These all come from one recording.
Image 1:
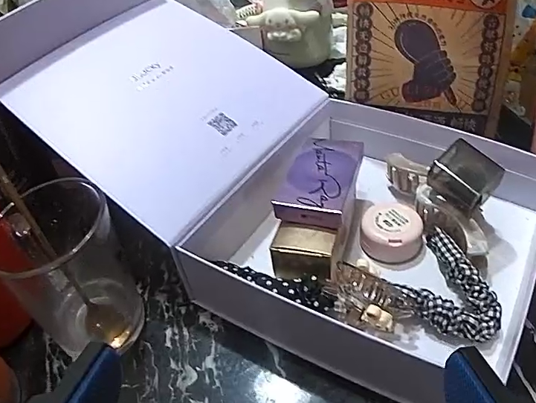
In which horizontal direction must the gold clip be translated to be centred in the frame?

left

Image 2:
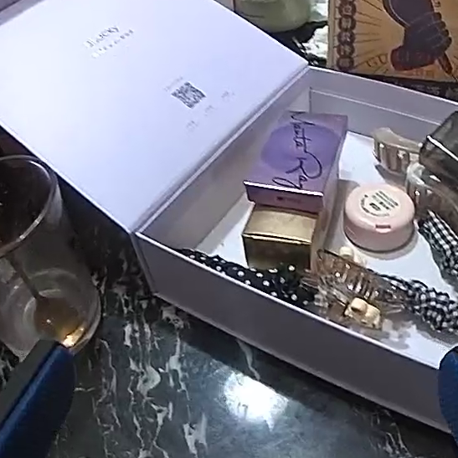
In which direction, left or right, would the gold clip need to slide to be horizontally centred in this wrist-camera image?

left

